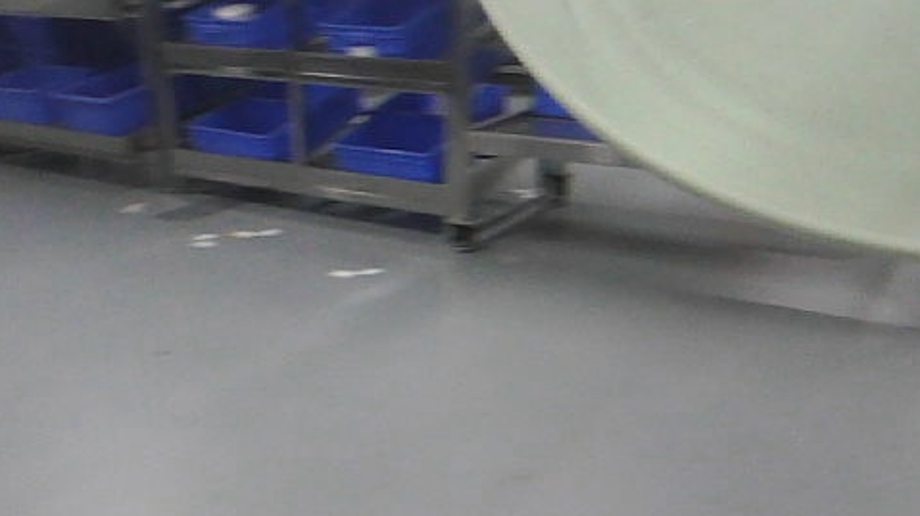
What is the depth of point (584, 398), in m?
2.089
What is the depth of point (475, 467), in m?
1.858
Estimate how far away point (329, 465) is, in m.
1.884
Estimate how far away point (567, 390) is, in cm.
212.3
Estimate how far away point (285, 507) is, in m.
1.708
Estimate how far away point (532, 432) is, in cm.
197.3
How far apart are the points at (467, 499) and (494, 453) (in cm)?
17.9
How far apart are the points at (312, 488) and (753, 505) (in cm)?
81.3
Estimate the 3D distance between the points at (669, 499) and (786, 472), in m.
0.279
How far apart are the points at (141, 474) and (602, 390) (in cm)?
101.5
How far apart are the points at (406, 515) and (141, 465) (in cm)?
55.3
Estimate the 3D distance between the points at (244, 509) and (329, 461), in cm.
23.0
